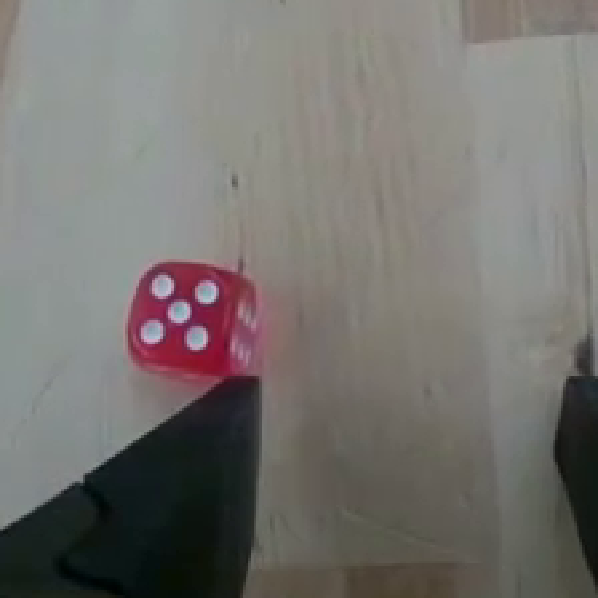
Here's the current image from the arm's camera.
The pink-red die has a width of 1.6 centimetres.
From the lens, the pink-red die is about 10.9 centimetres away.
